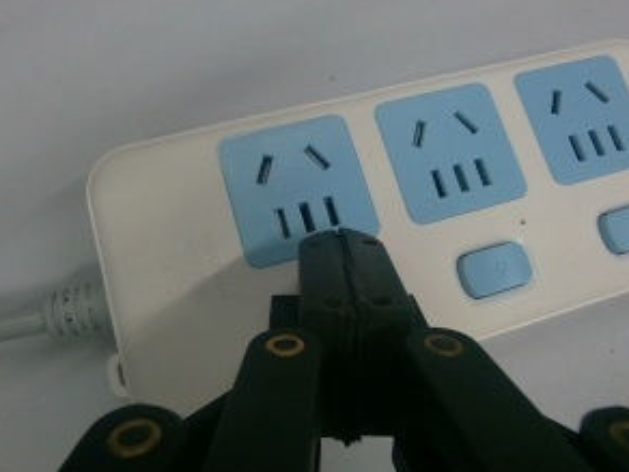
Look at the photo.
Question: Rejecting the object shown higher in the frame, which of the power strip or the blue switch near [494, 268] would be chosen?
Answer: the blue switch

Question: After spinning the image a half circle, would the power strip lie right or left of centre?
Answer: left

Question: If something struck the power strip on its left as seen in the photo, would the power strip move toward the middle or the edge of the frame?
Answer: the edge

